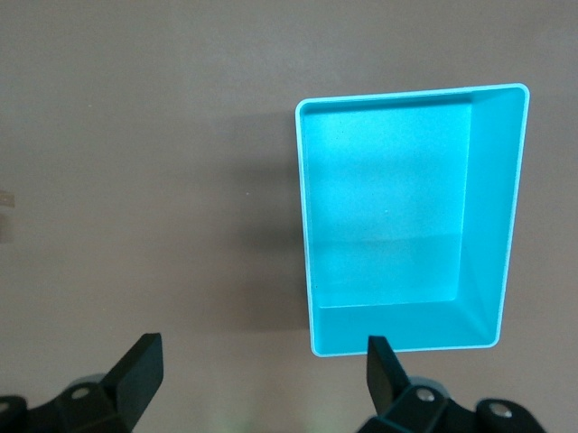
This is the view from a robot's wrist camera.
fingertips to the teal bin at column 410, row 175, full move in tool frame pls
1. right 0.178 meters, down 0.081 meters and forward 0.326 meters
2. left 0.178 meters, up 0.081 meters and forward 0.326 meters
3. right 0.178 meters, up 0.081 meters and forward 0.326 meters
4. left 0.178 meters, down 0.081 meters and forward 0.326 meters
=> 3
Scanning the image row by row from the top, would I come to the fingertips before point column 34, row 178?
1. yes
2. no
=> 2
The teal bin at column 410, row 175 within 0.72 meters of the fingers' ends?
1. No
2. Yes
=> 2
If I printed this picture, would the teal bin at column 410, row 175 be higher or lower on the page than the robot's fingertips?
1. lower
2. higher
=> 2
